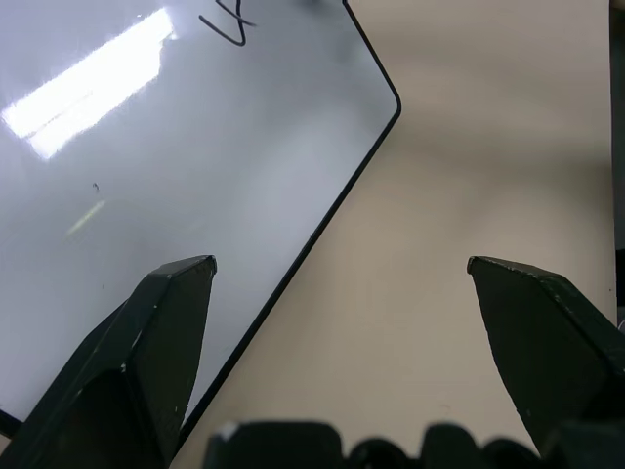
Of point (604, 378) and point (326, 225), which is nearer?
point (604, 378)

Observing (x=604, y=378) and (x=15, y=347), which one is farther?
(x=15, y=347)

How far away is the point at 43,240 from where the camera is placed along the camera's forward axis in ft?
0.415

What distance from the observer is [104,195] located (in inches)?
5.58

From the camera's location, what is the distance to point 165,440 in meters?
0.069

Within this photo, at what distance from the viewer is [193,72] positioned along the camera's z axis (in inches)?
6.83

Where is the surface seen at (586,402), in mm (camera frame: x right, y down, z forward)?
(45, 27, 62)

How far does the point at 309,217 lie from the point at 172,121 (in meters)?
0.088

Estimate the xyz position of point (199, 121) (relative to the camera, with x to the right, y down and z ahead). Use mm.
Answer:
(-51, -52, 173)

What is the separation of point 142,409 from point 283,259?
144 mm

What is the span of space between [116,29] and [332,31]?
139 millimetres

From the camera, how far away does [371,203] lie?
0.250 metres

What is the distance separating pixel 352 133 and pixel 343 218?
58 mm

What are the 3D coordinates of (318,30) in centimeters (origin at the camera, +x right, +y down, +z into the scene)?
(0.4, -12.6, 23.4)

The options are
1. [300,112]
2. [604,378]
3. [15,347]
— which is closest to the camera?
[604,378]

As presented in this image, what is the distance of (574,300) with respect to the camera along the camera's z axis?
0.230 ft

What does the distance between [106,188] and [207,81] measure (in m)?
0.070

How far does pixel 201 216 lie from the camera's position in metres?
0.170

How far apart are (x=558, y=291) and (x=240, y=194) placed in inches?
5.60

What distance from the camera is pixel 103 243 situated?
0.460ft

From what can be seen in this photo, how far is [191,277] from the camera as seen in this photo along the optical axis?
85 millimetres

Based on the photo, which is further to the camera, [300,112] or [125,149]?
[300,112]

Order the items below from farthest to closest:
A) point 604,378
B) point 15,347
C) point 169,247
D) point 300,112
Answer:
point 300,112, point 169,247, point 15,347, point 604,378
